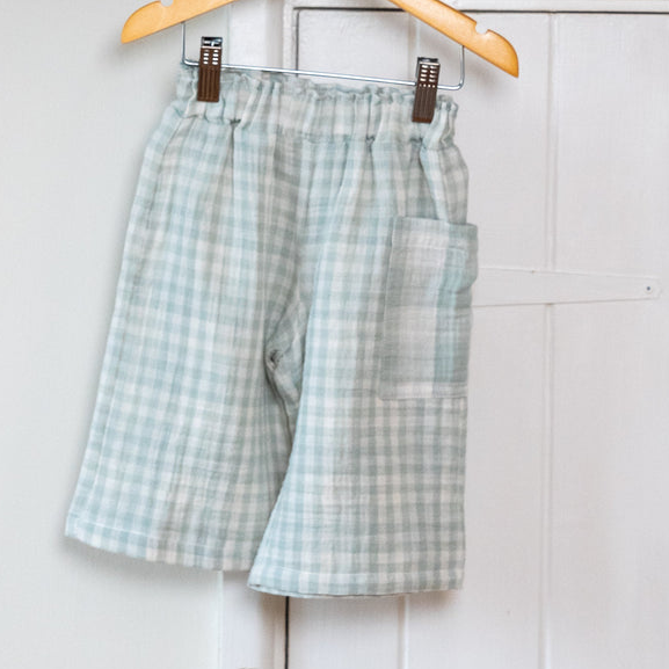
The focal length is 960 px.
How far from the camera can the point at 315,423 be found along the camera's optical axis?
1.05 metres

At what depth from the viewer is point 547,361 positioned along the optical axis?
1.22 metres

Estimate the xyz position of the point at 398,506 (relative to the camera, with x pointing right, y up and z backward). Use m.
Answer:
(0.07, -0.19, -1.08)

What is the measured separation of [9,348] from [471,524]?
614mm

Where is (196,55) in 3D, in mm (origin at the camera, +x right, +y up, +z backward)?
(-172, 347, -1159)

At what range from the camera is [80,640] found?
3.99 feet

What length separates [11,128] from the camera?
3.81ft

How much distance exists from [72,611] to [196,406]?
35 cm

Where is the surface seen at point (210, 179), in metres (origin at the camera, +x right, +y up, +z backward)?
(-0.14, 0.17, -1.06)

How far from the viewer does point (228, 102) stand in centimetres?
108

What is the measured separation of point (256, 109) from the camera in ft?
3.54

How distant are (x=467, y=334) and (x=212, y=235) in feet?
1.01

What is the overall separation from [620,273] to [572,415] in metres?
0.19

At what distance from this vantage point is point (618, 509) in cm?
124

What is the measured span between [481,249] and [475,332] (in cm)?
10

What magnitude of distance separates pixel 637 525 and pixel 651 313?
0.87ft

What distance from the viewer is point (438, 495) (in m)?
1.10

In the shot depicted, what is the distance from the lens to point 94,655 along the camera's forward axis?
122cm
